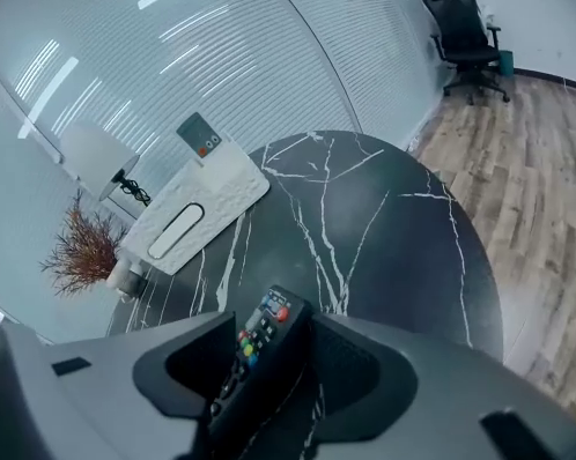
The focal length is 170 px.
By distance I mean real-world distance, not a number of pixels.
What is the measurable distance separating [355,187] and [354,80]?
3.150 feet

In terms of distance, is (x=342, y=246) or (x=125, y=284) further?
(x=125, y=284)

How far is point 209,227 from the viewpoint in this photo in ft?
0.83

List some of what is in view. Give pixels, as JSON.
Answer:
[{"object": "remote", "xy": [261, 347]}]

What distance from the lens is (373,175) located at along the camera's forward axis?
169 millimetres

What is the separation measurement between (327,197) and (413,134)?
1503mm

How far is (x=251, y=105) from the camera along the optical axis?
1.880ft

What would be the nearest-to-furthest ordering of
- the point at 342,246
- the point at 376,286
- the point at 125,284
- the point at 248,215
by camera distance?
the point at 376,286 → the point at 342,246 → the point at 248,215 → the point at 125,284

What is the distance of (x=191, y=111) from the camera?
0.48m

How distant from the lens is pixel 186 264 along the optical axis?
0.886ft

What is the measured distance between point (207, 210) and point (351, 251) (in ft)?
0.66

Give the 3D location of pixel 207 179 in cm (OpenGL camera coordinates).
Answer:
(-11.5, 7.3, -23.0)

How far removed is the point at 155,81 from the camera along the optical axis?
37.2 centimetres

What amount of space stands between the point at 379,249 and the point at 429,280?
0.133ft

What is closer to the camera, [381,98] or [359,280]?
[359,280]

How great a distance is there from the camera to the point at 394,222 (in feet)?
0.42

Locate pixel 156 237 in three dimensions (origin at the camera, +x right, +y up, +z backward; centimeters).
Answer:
(-20.2, -1.2, -22.7)

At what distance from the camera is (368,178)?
0.17m
